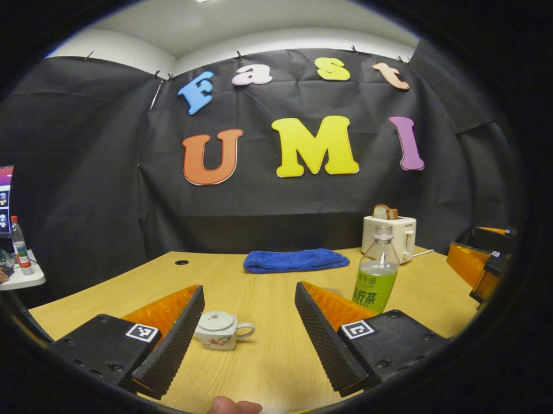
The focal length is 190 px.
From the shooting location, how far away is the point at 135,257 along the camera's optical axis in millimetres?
697

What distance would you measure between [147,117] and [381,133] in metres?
1.258

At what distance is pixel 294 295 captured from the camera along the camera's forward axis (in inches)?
14.74

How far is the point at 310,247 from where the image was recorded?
2.325 ft

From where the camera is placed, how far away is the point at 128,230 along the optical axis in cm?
68.7

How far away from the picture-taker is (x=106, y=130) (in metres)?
0.554

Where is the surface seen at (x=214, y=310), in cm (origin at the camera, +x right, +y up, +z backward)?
(-11.7, -23.9, -30.1)

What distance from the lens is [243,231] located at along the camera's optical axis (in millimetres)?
727

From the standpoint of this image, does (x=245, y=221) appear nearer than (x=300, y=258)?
No

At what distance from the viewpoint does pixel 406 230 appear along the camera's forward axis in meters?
0.424

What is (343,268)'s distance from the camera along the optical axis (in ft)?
1.684

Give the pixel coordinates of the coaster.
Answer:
(334, 291)

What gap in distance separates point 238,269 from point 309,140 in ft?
2.021

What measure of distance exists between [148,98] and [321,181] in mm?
1183

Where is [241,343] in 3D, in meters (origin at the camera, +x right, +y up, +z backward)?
(-0.042, -0.237, -0.202)

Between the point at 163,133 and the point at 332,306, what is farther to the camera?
the point at 163,133

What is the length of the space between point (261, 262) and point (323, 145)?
552mm

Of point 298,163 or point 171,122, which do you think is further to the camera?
point 171,122
